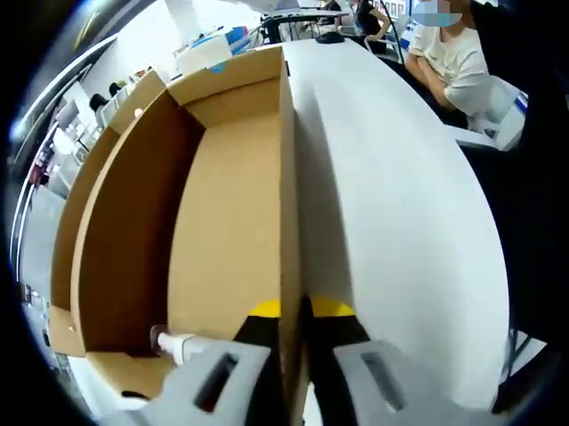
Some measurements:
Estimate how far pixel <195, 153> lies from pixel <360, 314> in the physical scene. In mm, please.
264
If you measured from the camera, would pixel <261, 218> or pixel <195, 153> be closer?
pixel <261, 218>
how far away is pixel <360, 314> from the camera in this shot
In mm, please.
116
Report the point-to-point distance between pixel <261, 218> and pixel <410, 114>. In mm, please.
237
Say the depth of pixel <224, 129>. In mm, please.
220
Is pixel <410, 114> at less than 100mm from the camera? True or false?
false
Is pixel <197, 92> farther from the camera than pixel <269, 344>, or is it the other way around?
pixel <197, 92>
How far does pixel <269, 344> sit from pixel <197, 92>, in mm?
259
